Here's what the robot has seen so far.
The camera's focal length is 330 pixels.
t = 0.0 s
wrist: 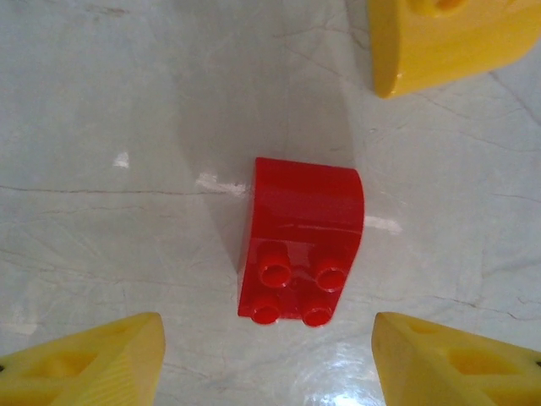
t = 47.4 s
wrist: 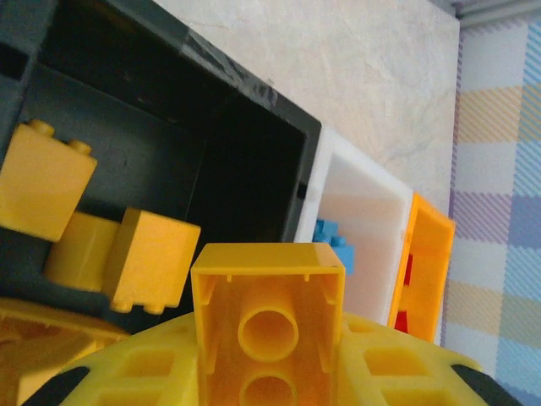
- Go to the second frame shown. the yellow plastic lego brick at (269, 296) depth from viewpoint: 7 centimeters
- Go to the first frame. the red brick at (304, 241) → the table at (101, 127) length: 6 centimeters
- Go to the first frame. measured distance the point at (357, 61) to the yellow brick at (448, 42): 2 centimeters
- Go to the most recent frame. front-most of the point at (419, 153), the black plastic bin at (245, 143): the black plastic bin at (245, 143)
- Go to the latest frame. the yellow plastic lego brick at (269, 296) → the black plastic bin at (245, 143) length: 11 centimeters
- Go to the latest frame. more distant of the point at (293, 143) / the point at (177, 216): the point at (177, 216)
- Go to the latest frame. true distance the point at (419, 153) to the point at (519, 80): 25 centimeters
